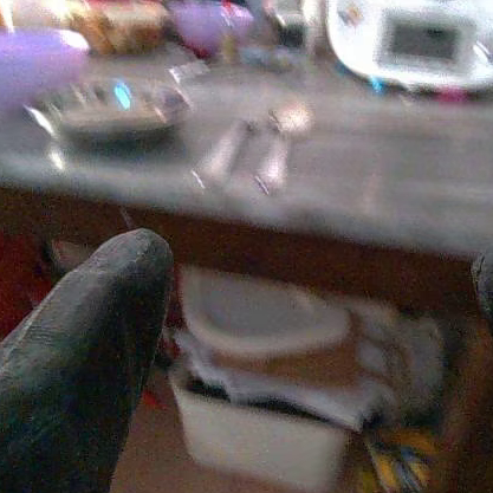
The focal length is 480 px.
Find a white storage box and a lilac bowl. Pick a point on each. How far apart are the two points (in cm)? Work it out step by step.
White storage box: pixel (293, 452), depth ≈ 83.2 cm
Lilac bowl: pixel (199, 18), depth ≈ 75.9 cm
Gap across the image ≈ 73.8 cm
Depth gap = 83.2 − 75.9 = 7.3 cm
Distance = √(gap across the image² + depth gap²) = √(73.8² + 7.3²) = 74.2 cm
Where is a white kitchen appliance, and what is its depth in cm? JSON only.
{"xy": [465, 36], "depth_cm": 63.3}
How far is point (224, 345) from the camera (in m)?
0.81
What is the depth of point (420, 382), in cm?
83.3
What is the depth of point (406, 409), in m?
0.81
